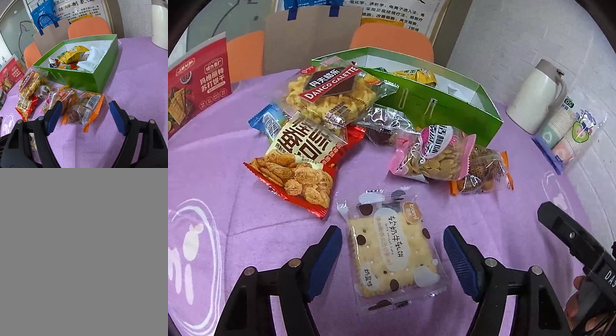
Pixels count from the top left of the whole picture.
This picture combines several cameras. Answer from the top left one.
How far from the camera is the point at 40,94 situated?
18.4 centimetres

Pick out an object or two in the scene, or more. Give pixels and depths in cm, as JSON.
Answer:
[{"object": "orange-edged packet", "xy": [85, 110], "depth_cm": 11.5}]

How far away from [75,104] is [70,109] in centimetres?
1.8

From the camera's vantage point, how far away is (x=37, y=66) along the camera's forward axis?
8.98 inches

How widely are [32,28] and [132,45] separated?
1.234m

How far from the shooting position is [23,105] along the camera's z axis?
0.182 m

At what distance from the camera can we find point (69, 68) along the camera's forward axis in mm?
244

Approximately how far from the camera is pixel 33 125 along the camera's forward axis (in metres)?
0.060

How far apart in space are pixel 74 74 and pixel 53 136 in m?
0.138

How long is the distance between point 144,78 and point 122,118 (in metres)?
0.146

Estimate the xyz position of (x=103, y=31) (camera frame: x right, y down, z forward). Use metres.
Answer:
(0.154, -0.420, 0.518)

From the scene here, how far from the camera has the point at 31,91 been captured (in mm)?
183

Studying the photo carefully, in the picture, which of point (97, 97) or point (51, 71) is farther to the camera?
point (51, 71)

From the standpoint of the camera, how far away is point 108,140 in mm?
104

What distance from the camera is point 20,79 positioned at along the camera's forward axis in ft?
1.355

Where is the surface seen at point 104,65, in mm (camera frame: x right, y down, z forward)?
(41, -37, 154)

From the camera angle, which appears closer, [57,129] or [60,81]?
[57,129]

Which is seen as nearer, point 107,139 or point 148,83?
point 107,139
